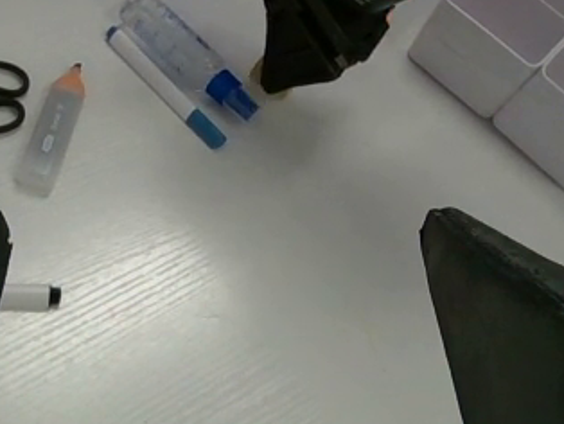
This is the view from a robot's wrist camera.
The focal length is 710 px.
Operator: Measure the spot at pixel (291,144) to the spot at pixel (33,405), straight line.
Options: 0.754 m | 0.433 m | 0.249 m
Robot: 0.249 m
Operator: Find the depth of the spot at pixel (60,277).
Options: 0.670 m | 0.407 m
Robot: 0.407 m
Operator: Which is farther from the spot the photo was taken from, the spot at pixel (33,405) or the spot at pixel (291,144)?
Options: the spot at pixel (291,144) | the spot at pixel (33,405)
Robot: the spot at pixel (291,144)
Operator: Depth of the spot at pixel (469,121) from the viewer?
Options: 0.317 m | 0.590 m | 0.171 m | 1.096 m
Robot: 0.590 m
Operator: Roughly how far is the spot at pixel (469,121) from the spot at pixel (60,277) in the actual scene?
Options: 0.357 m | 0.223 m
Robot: 0.357 m
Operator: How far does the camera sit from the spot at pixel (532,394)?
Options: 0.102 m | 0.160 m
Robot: 0.102 m
